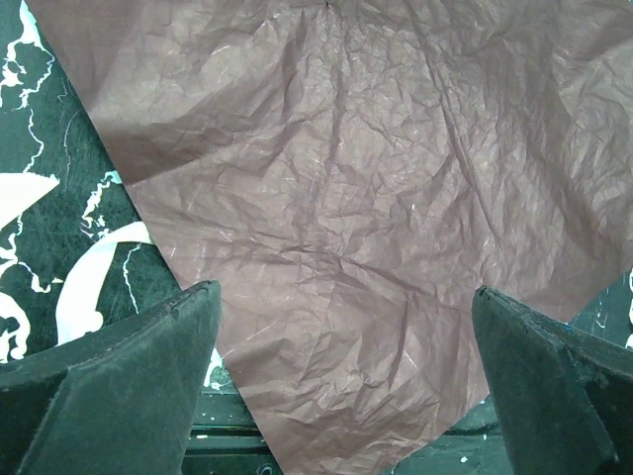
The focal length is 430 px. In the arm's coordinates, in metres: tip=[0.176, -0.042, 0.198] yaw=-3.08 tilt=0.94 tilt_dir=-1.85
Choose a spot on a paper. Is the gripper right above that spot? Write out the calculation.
Paper: at (384, 153)
Going straight down, the gripper lands at: (242, 262)
Error right in the picture ≈ 0.118 m
Error up in the picture ≈ 0.090 m
Picture right, in the arm's axes = (cos(yaw), sin(yaw)) = (cos(-3.08), sin(-3.08)) = (-0.998, -0.062)
Picture up, in the arm's axes = (-sin(yaw), cos(yaw)) = (0.062, -0.998)
Move = error right × picture right + error up × picture up = 0.118 × (-0.998, -0.062) + 0.090 × (0.062, -0.998) = (-0.112, -0.097) m
Target = tip + move = (0.176, -0.042) + (-0.112, -0.097) = (0.064, -0.139) m
Length of the move = √((-0.112)² + (-0.097)²) = 0.148 m
Lined up (within 0.02 m)? 0.148 ≥ 0.02, so no
